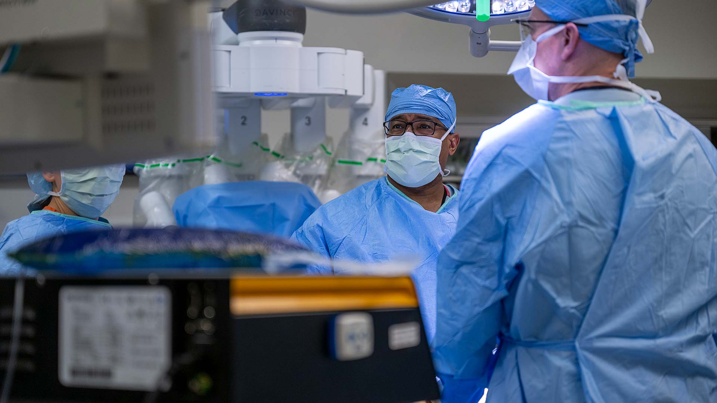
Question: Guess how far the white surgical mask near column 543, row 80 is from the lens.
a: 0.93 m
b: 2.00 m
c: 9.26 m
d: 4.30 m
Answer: b: 2.00 m

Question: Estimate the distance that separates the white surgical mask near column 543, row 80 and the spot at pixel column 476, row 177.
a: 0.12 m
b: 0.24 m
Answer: b: 0.24 m

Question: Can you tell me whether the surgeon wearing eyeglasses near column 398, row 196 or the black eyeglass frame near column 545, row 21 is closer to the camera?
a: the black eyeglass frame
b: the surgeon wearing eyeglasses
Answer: a: the black eyeglass frame

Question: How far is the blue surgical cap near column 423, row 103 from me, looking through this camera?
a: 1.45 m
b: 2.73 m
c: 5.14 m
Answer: b: 2.73 m

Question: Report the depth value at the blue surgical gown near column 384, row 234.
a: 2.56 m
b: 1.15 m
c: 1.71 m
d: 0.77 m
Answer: a: 2.56 m

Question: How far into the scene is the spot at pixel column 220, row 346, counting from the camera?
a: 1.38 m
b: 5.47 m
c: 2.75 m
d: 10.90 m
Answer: a: 1.38 m

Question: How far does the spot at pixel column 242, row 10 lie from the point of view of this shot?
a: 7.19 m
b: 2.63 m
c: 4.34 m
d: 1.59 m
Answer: b: 2.63 m

